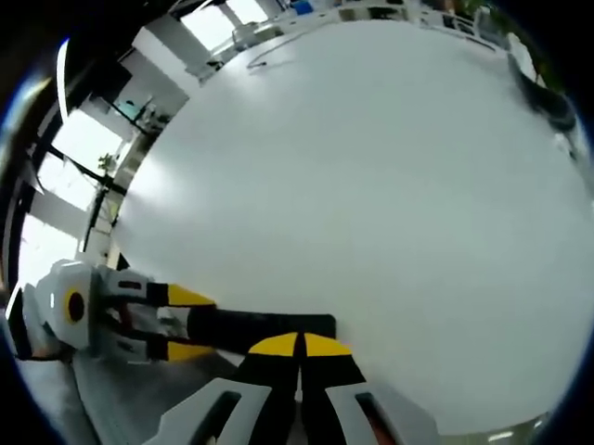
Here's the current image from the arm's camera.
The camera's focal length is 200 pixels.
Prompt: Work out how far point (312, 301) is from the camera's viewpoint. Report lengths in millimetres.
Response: About 146 mm.

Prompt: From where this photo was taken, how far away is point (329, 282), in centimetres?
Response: The depth is 14.6 cm.

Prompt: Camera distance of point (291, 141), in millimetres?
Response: Somewhere near 214 mm.

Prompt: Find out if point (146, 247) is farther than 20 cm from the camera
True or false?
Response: true

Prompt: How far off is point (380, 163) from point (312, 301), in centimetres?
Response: Roughly 13.5 cm in a straight line.

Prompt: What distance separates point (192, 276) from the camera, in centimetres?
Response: 20.8 cm, roughly.

